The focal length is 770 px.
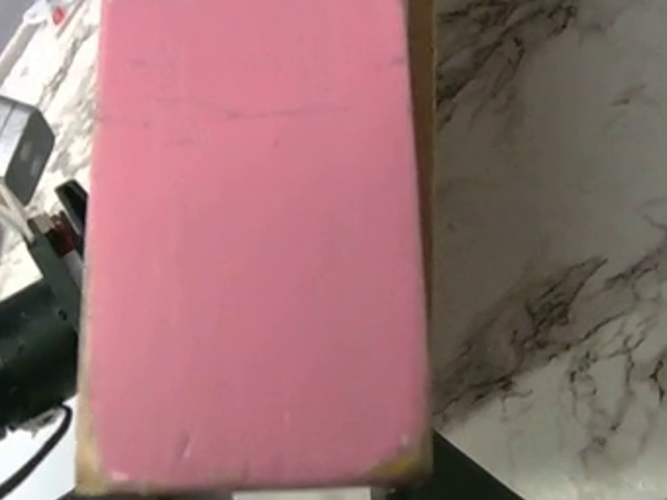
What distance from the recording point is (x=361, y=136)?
0.320 ft

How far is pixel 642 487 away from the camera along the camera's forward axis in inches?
10.99

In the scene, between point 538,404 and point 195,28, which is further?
point 538,404

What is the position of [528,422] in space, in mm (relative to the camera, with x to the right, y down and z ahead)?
(81, 72, 314)

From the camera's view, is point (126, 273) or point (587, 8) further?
point (587, 8)

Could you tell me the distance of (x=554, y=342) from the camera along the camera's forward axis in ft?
1.026

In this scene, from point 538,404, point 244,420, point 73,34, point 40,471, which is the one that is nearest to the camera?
point 244,420

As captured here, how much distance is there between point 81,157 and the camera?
0.603 m

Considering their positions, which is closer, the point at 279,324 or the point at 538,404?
the point at 279,324

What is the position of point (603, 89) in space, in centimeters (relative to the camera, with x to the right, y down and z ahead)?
(11.2, -6.7, 32.0)

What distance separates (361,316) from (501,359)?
251 mm

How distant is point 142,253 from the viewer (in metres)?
0.094

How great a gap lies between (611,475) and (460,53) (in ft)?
0.672

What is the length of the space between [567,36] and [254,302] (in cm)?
28.6

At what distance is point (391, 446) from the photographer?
0.085m

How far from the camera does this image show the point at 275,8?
4.10 inches

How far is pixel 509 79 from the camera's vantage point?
0.352 meters

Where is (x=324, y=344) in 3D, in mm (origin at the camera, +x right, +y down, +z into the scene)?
(-1, 11, 90)

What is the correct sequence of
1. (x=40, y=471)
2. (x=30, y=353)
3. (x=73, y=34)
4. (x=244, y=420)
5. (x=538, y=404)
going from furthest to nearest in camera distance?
(x=73, y=34) → (x=40, y=471) → (x=30, y=353) → (x=538, y=404) → (x=244, y=420)

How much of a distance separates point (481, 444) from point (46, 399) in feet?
0.651

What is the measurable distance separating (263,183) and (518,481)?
25.5 cm

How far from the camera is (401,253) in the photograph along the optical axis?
9.2cm
